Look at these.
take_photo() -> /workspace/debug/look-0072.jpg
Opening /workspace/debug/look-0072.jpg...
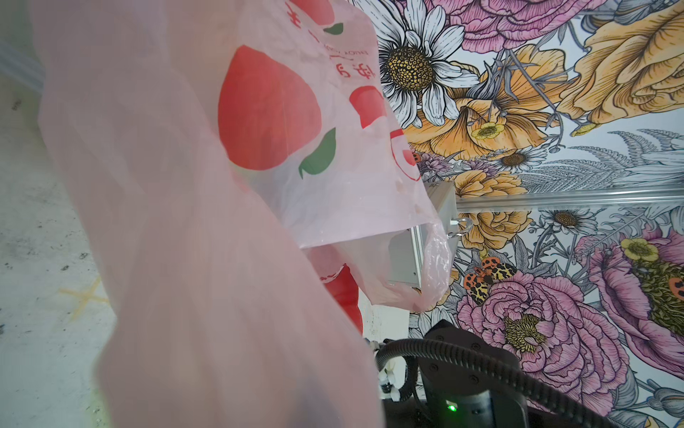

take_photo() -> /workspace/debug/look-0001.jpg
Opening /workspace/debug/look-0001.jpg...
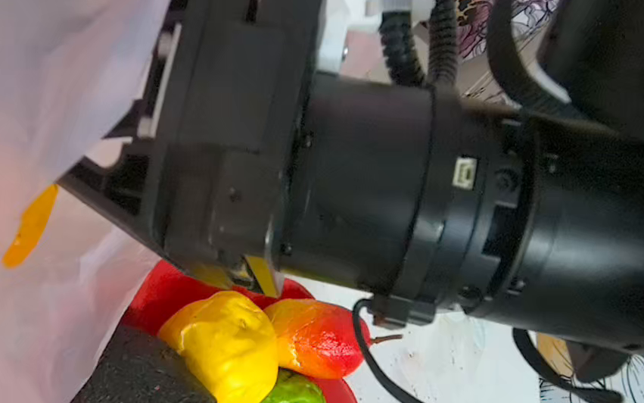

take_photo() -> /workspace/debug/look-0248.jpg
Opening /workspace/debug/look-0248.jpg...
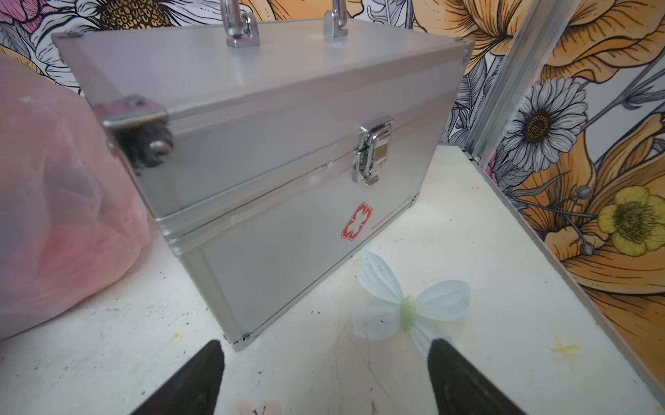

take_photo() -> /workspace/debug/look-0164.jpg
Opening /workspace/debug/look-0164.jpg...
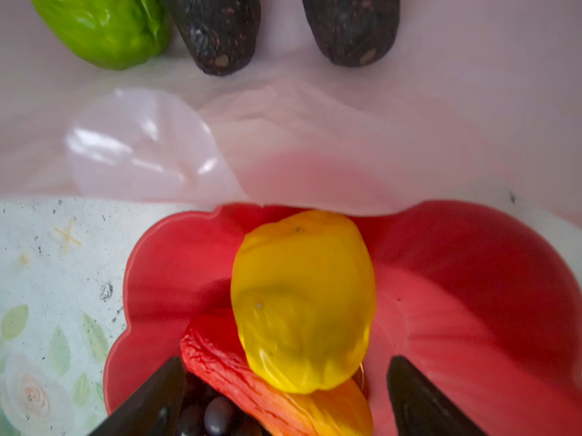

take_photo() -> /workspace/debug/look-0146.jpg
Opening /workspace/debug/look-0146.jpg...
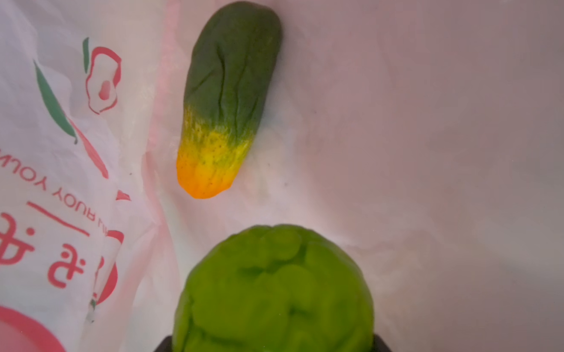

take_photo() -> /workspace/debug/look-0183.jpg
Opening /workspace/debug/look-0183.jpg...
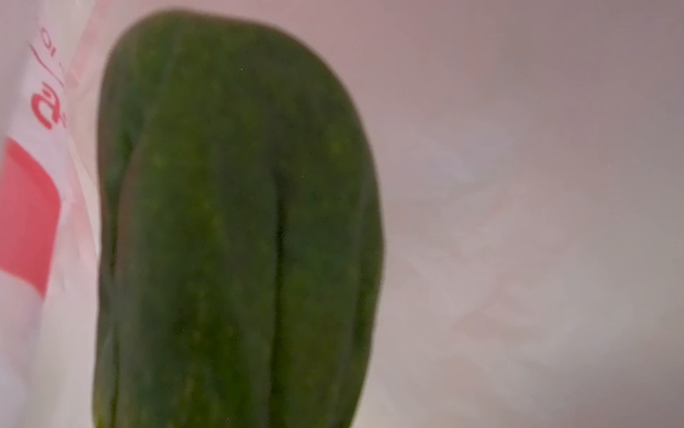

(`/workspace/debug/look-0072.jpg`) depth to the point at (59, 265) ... 17.3 centimetres.
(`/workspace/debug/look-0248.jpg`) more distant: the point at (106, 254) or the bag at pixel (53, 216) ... The point at (106, 254).
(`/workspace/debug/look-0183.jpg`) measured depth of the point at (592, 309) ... 18.1 centimetres.
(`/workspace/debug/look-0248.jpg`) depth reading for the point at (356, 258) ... 23.8 centimetres.
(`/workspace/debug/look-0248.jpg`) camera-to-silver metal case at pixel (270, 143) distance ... 10.0 centimetres.
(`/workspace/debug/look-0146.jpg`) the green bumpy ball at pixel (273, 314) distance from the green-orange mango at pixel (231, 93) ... 12.4 centimetres.
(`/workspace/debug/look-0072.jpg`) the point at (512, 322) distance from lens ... 69.6 centimetres.
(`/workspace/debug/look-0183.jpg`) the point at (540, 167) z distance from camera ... 18.3 centimetres.
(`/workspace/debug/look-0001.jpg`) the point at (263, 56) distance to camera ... 12.1 centimetres.
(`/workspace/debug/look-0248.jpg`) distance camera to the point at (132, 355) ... 16.1 centimetres.
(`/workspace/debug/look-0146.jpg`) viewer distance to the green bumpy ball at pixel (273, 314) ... 7.9 centimetres.
